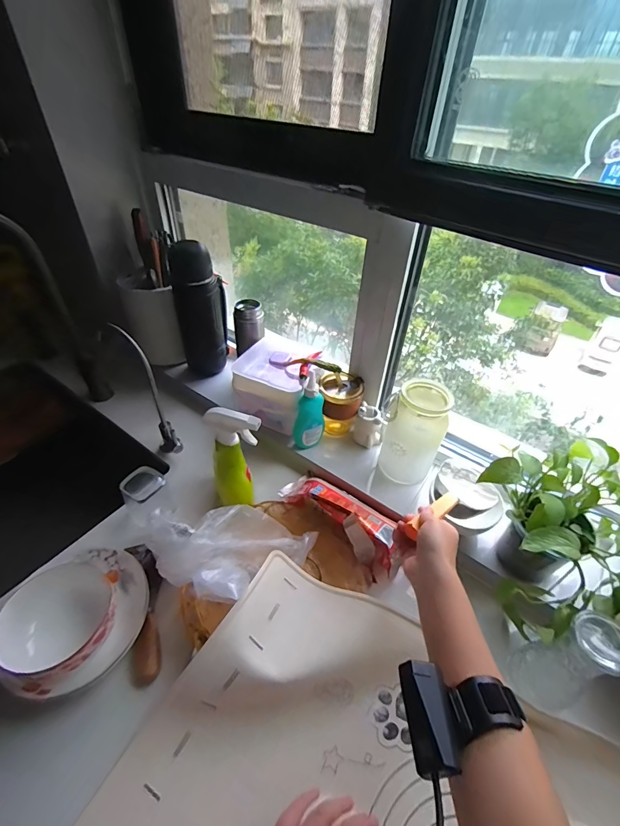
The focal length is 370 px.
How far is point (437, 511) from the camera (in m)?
0.51
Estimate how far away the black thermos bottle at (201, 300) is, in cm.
83.0
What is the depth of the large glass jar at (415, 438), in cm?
64.6
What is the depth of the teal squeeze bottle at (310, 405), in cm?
68.9
